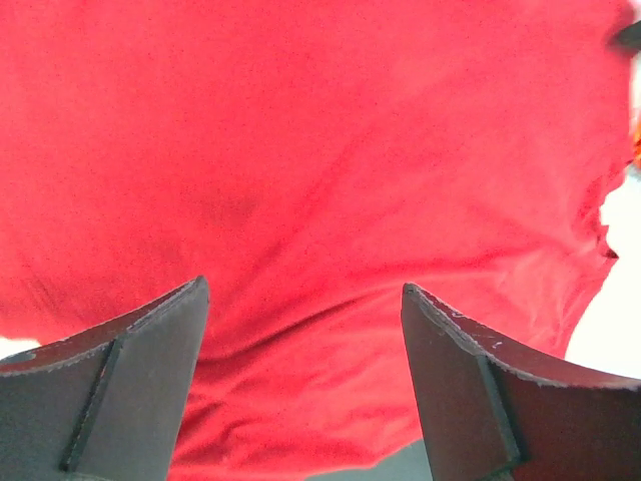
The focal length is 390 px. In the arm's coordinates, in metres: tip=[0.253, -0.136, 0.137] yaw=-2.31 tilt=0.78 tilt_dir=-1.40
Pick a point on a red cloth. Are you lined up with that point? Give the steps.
Red cloth: at (321, 150)
Where the gripper would land if it went straight down: (212, 222)
Gap right in the image ≈ 0.078 m
Gap up in the image ≈ 0.043 m
Image right, in the arm's axes = (cos(yaw), sin(yaw)) = (cos(-2.31), sin(-2.31)) = (-0.674, -0.739)
Image up, in the arm's axes = (-sin(yaw), cos(yaw)) = (0.739, -0.674)
Move = gap right × image right + gap up × image up = 0.078 × (-0.674, -0.739) + 0.043 × (0.739, -0.674) = (-0.021, -0.087) m
Goal = tip + move = (0.253, -0.136) + (-0.021, -0.087) = (0.232, -0.223) m
Length of the move = √((-0.021)² + (-0.087)²) = 0.089 m
Lined up (within 0.02 m)? 0.089 ≥ 0.02, so no
